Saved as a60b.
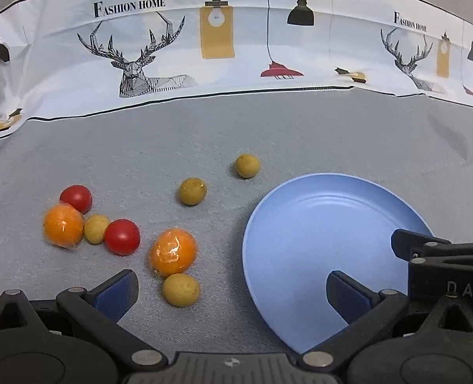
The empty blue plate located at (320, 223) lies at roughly 10.9 in from the camera.
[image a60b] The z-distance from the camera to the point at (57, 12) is 14.3 in.
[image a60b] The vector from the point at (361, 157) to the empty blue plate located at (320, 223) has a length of 5.5 in.
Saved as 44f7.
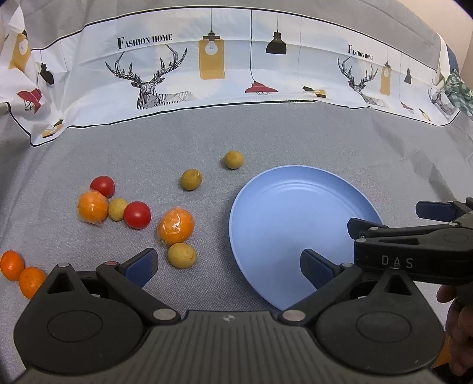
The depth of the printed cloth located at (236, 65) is 18.8 in.
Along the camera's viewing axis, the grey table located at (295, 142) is 14.3 in out.
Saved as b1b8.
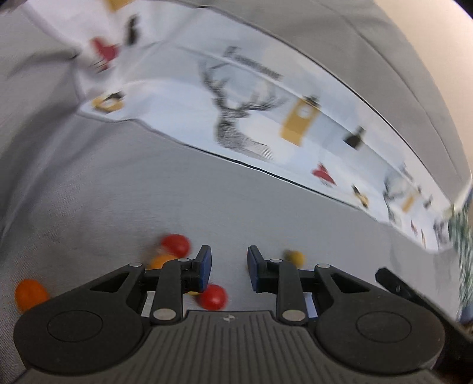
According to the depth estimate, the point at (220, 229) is 11.7 in from the camera.
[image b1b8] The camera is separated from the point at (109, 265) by 7.9 in.
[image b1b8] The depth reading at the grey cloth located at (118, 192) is 9.7 in.
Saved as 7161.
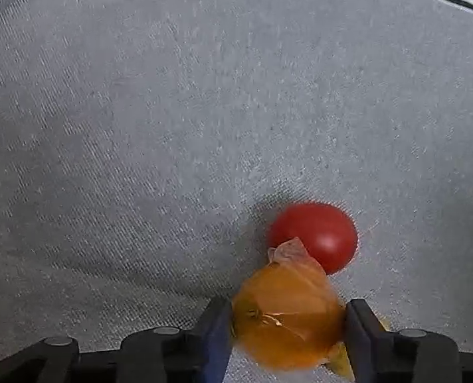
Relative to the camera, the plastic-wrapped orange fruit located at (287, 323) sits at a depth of 5.3 in.
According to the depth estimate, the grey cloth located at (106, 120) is 8.0 in from the camera.
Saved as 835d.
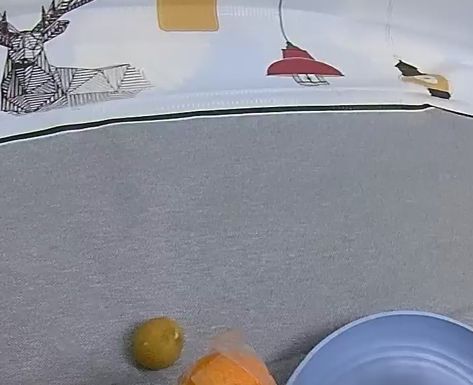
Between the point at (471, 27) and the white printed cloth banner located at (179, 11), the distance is 15.2 in.
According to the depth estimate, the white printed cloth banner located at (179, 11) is 18.0 in from the camera.
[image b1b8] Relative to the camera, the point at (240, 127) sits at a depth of 17.2 in.
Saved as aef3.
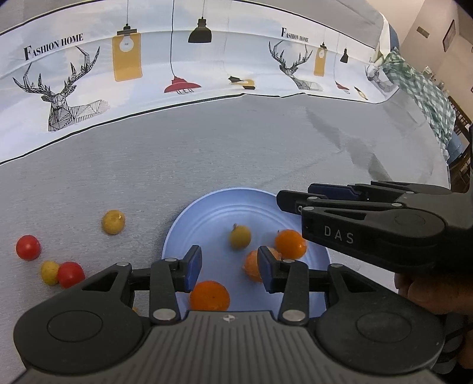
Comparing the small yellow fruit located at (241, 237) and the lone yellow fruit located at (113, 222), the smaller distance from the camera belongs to the lone yellow fruit.
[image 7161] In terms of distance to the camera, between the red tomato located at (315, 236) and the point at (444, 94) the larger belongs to the point at (444, 94).
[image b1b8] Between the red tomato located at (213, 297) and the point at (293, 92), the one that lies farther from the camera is the point at (293, 92).
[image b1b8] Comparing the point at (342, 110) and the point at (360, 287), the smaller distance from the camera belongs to the point at (360, 287).
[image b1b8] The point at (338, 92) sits 16.7 in from the camera.
